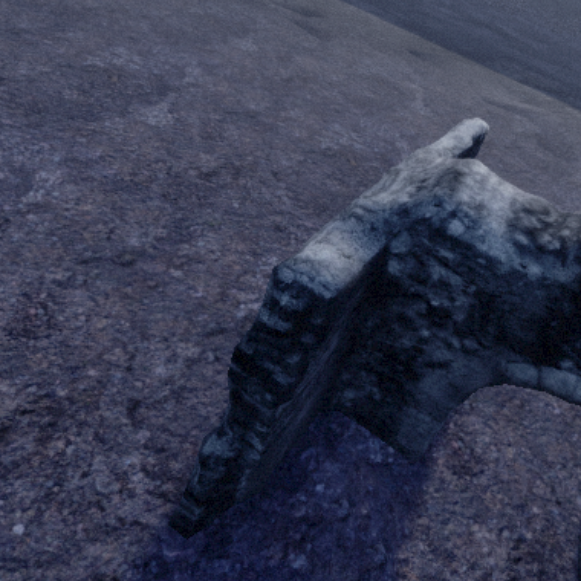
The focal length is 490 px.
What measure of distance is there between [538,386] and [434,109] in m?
7.22

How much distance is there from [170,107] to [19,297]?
3.49 metres

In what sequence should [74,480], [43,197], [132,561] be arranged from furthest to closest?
[43,197] > [74,480] > [132,561]

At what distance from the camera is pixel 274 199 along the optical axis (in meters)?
5.54

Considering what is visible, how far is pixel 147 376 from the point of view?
3.73 m

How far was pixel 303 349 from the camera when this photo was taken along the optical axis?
7.96 ft

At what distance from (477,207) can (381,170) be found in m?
4.19

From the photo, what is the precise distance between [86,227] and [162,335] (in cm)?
141

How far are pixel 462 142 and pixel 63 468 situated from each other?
352cm

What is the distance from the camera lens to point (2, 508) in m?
3.03

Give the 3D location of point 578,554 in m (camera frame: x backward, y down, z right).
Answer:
(-3.33, 1.85, 2.04)

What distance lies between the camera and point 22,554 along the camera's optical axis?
289 centimetres

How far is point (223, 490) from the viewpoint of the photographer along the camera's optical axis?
2934 mm

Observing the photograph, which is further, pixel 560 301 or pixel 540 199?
pixel 540 199

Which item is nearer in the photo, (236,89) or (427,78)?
(236,89)

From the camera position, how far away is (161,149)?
18.9 feet

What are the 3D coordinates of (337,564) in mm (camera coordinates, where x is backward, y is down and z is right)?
(-3066, 1640, 306)

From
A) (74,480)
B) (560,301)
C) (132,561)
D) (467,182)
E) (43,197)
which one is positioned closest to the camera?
(560,301)

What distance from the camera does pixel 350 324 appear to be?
2.95m

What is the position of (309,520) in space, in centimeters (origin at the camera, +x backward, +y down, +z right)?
(-322, 144, 15)

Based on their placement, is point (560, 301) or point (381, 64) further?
point (381, 64)

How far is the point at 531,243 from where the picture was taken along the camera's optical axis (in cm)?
240

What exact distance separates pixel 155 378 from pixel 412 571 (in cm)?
214
